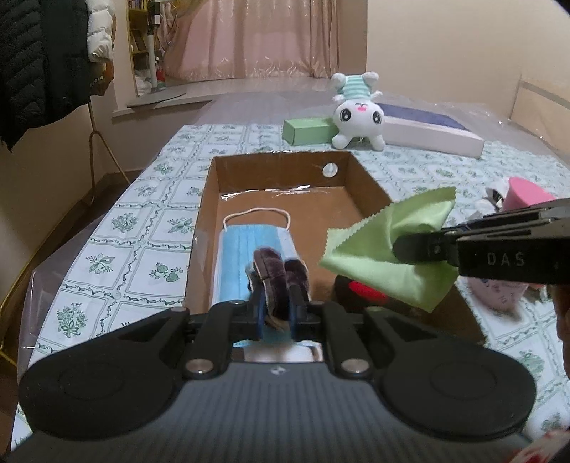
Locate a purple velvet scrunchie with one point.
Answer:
[278,267]

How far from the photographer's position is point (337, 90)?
0.565m

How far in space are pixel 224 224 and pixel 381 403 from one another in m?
0.304

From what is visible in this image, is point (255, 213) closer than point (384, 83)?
Yes

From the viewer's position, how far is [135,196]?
0.406m

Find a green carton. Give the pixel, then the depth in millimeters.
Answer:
(308, 130), 587 millimeters

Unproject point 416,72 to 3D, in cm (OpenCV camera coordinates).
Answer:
(80.4, -88.0, 119.8)

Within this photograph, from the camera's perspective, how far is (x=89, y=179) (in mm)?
1298

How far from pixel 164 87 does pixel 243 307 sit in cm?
211.5

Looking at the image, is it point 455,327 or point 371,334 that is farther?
point 455,327

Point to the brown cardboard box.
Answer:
(281, 155)

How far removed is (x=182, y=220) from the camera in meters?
0.362

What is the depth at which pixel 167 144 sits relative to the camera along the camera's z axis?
581mm

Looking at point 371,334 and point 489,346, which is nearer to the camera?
point 371,334

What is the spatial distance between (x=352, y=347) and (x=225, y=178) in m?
0.364

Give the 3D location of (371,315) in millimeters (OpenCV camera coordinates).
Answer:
(32, 31, 84)

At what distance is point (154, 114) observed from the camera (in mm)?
1338

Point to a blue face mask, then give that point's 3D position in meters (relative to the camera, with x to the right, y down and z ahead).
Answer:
[246, 246], at (-0.036, 0.024, 0.294)

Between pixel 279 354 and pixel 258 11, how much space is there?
2.240 metres

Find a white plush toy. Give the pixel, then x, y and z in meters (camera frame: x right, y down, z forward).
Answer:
[358,114], at (0.177, -0.243, 0.532)

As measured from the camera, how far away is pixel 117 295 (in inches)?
9.85

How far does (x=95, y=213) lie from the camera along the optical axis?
4.222 feet
